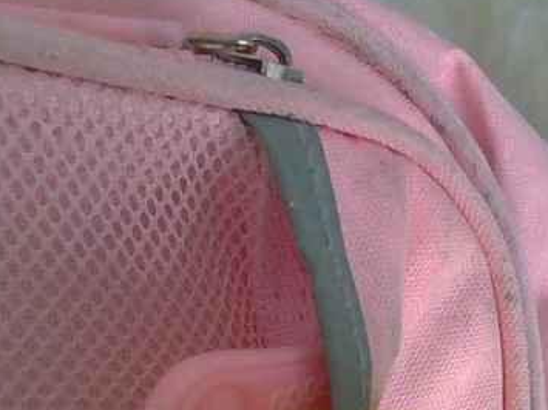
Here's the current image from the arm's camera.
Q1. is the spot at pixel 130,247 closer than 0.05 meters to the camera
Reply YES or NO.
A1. NO.

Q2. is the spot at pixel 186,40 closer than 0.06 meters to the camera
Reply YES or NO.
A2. NO.

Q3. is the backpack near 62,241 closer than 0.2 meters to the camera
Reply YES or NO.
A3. YES.

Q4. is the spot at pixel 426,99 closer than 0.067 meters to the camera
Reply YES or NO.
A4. NO.

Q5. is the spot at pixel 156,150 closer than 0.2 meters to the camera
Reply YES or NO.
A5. YES.

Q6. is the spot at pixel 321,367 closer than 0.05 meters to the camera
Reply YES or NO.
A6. NO.

